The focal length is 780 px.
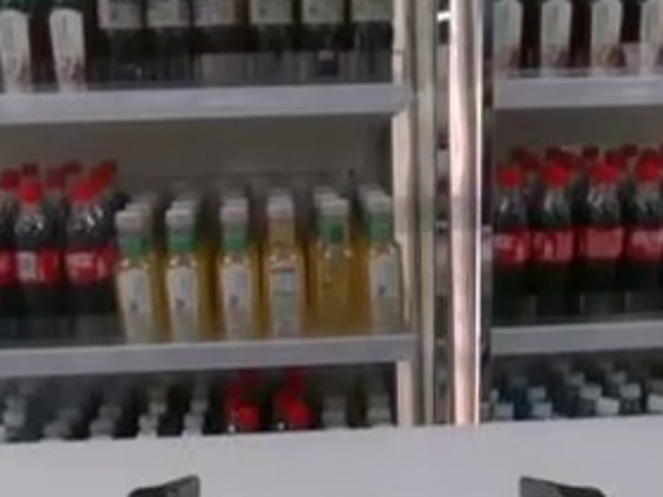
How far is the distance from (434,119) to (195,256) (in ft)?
1.29

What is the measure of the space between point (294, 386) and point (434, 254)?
13.91 inches

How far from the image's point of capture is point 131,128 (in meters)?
1.39

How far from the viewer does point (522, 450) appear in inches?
22.42

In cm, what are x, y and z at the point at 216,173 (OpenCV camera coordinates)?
(-20.8, -13.3, 141.5)

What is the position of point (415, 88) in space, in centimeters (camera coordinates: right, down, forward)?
(11.8, -22.4, 111.9)

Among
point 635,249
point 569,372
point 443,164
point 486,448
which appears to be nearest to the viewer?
point 486,448

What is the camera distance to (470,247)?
1.03 meters

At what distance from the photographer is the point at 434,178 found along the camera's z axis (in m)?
1.10

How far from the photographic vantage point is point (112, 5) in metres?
1.10

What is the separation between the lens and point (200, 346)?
3.661 ft

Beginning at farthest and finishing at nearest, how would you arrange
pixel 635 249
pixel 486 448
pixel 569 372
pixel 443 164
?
pixel 569 372 → pixel 635 249 → pixel 443 164 → pixel 486 448

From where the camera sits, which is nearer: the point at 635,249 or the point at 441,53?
the point at 441,53

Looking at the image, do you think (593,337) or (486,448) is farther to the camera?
(593,337)

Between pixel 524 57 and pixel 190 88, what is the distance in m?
0.49

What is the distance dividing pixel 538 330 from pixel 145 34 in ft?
2.33

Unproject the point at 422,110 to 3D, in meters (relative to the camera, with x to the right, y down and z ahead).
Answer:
(0.128, -0.193, 1.112)

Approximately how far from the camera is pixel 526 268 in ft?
3.85

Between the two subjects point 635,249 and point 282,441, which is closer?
point 282,441

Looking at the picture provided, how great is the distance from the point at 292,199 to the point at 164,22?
0.31 meters

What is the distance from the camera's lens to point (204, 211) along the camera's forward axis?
3.888ft

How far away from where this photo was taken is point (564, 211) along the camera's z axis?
1167mm

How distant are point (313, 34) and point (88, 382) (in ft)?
2.36
